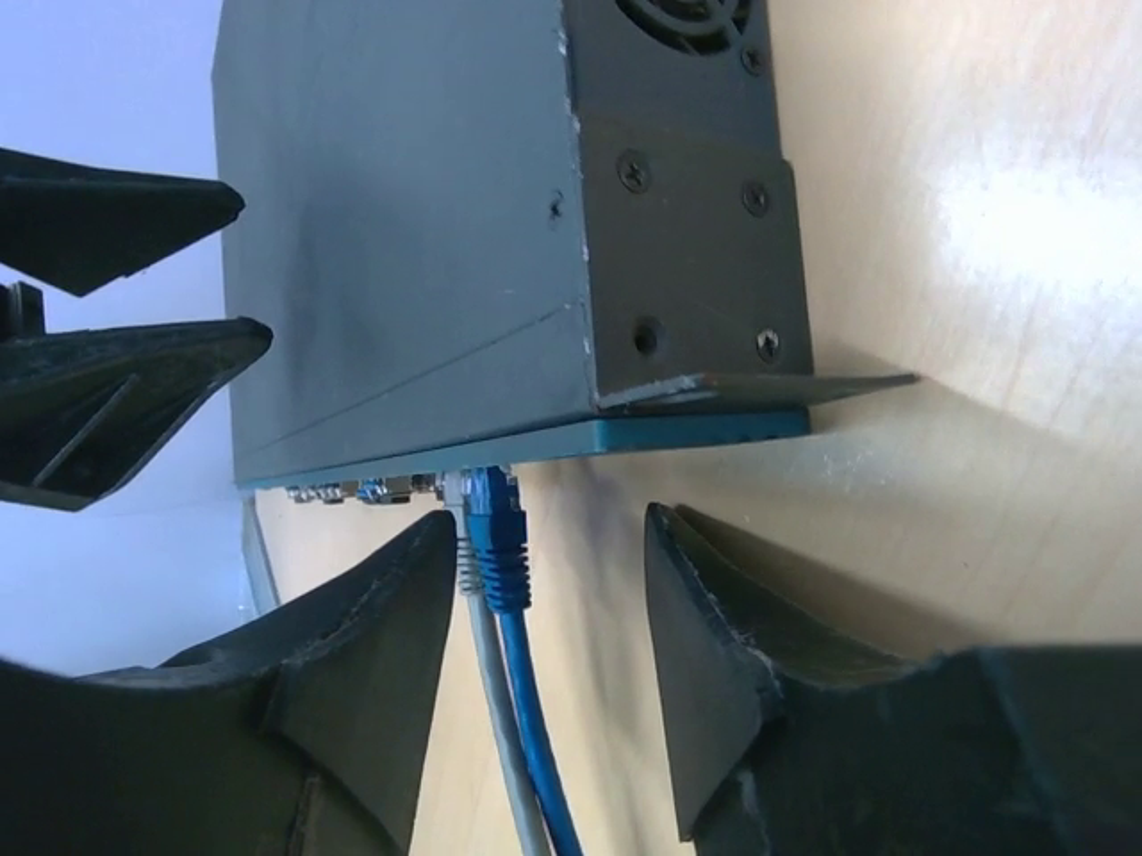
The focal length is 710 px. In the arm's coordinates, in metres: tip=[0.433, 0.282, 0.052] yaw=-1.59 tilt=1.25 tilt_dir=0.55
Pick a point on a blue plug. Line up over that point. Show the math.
Blue plug: at (505, 535)
Going straight down, the gripper lands at: (632, 519)
Error right in the picture: about -0.011 m
Error up in the picture: about -0.002 m
Picture right, in the arm's axes = (cos(yaw), sin(yaw)) = (cos(-1.59), sin(-1.59)) = (-0.019, -1.000)
Picture up, in the arm's axes = (-sin(yaw), cos(yaw)) = (1.000, -0.019)
Move = error right * picture right + error up * picture up = -0.011 * (-0.019, -1.000) + (-0.002) * (1.000, -0.019) = (-0.002, 0.011) m
Target = tip + move = (0.433, 0.282) + (-0.002, 0.011) = (0.431, 0.293) m
Length of the move = sqrt((-0.002)^2 + 0.011^2) = 0.011 m
Lined up before moving (within 0.02 m)? 0.011 < 0.02, so yes
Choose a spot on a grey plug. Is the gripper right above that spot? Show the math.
Grey plug: at (466, 535)
Going straight down, the gripper lands at: (632, 519)
Error right in the picture: about -0.022 m
Error up in the picture: about -0.003 m
Picture right, in the arm's axes = (cos(yaw), sin(yaw)) = (cos(-1.59), sin(-1.59)) = (-0.019, -1.000)
Picture up, in the arm's axes = (-sin(yaw), cos(yaw)) = (1.000, -0.019)
Move = error right * picture right + error up * picture up = -0.022 * (-0.019, -1.000) + (-0.003) * (1.000, -0.019) = (-0.003, 0.022) m
Target = tip + move = (0.433, 0.282) + (-0.003, 0.022) = (0.430, 0.304) m
Length of the move = sqrt((-0.003)^2 + 0.022^2) = 0.022 m
Lined up (within 0.02 m)? 0.022 >= 0.02, so no
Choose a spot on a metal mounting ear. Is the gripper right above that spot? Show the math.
Metal mounting ear: at (786, 384)
Going straight down, the gripper lands at: (632, 519)
Error right in the picture: about 0.071 m
Error up in the picture: about 0.021 m
Picture right, in the arm's axes = (cos(yaw), sin(yaw)) = (cos(-1.59), sin(-1.59)) = (-0.019, -1.000)
Picture up, in the arm's axes = (-sin(yaw), cos(yaw)) = (1.000, -0.019)
Move = error right * picture right + error up * picture up = 0.071 * (-0.019, -1.000) + 0.021 * (1.000, -0.019) = (0.020, -0.071) m
Target = tip + move = (0.433, 0.282) + (0.020, -0.071) = (0.453, 0.211) m
Length of the move = sqrt(0.020^2 + (-0.071)^2) = 0.074 m
Lined up (within 0.02 m)? 0.074 >= 0.02, so no
